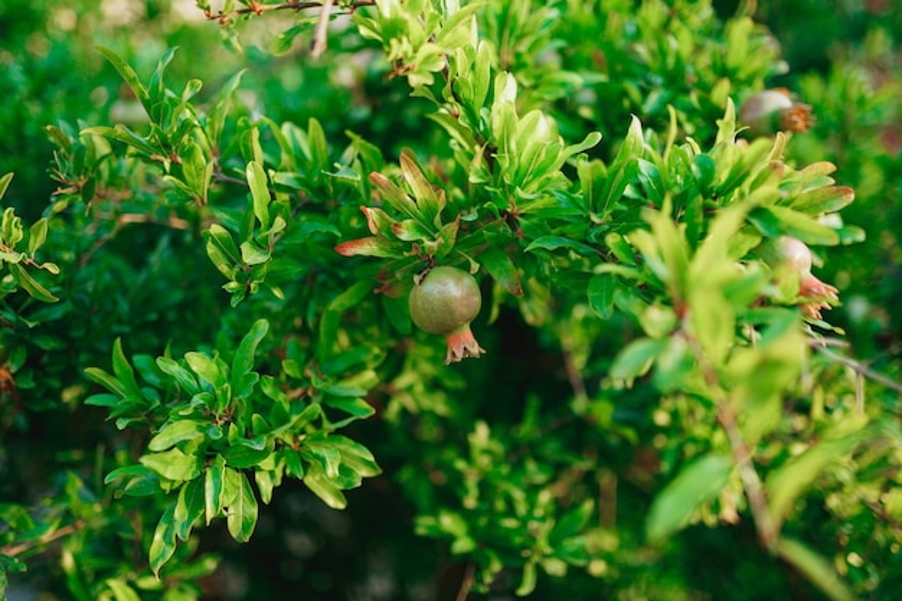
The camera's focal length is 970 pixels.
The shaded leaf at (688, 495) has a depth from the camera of 46 centimetres.
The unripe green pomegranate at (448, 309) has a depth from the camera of 67 centimetres.
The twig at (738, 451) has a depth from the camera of 47 centimetres.
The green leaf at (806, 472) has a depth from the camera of 45 centimetres.
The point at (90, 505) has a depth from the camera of 87 centimetres.
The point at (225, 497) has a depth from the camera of 68 centimetres.
